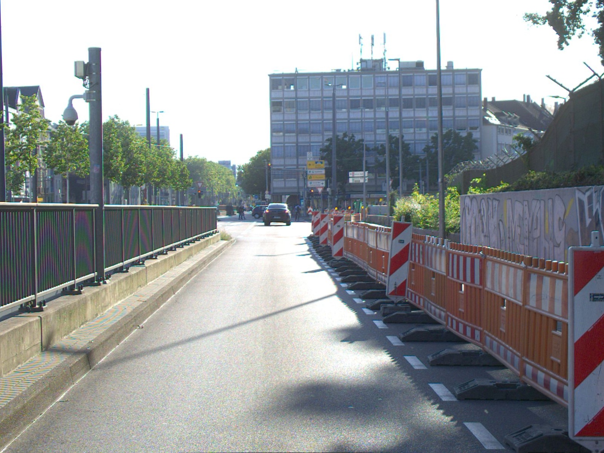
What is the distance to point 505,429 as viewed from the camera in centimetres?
891

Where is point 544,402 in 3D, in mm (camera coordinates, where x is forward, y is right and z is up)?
(10030, 1873, -1348)

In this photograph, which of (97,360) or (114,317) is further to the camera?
(114,317)

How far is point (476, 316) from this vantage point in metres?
13.3

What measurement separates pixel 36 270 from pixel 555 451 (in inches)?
234

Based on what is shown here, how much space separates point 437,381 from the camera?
11.2 meters

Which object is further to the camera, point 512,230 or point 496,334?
point 512,230

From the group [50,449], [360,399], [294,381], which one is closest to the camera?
[50,449]

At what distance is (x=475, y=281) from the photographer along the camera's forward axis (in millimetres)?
13284

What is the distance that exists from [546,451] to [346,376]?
4.11 m

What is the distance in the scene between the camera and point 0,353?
377 inches

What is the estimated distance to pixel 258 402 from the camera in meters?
9.91

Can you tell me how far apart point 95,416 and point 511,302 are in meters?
4.13

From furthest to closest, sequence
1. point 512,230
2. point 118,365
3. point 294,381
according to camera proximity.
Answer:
point 512,230 > point 118,365 > point 294,381

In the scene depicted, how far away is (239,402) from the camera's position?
9.83 metres

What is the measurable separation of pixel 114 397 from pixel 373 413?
2.06 meters

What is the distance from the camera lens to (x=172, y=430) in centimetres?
866

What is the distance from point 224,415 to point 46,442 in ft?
4.77

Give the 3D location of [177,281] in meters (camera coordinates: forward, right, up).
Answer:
(22.70, -2.20, -0.96)

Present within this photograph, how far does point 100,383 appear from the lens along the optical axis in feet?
35.5

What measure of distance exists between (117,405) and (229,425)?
4.00ft

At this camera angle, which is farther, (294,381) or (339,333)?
(339,333)

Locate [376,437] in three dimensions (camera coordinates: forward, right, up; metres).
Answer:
(8.56, 0.49, -1.38)
